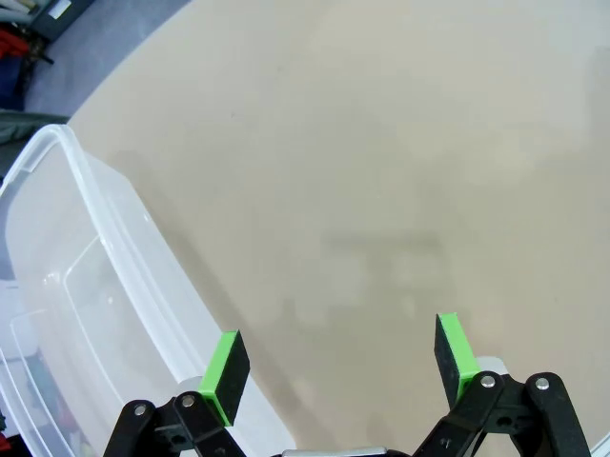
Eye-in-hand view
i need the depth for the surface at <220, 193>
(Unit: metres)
0.276 m

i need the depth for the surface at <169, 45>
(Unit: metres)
0.309 m

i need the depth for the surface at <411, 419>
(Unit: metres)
0.226 m

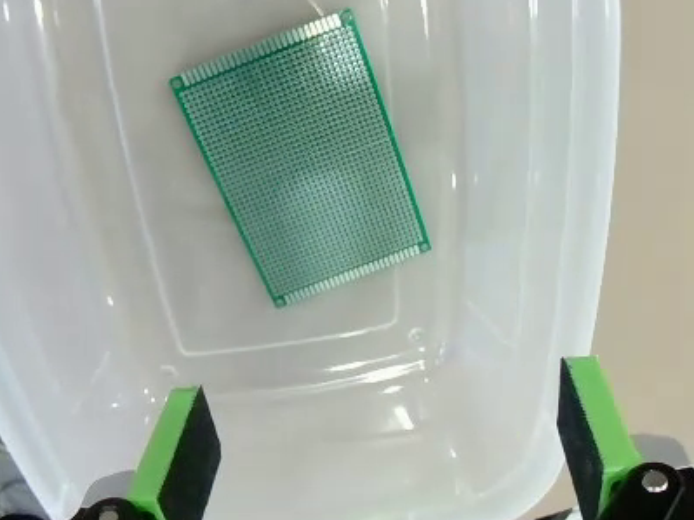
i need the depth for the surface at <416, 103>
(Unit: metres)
0.269 m

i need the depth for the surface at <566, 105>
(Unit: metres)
0.190 m

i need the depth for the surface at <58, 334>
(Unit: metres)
0.252 m

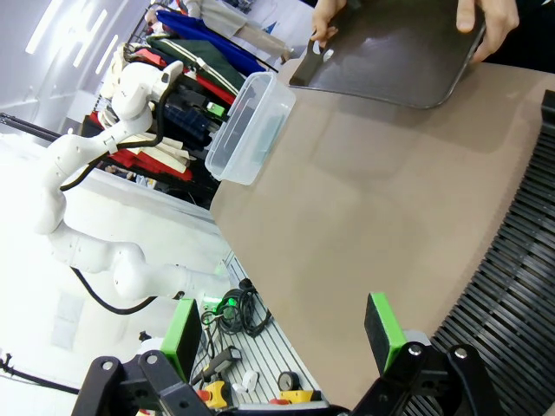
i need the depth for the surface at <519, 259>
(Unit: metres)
0.272 m

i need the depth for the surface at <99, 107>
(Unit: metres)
1.420 m

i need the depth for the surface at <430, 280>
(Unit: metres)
0.382 m

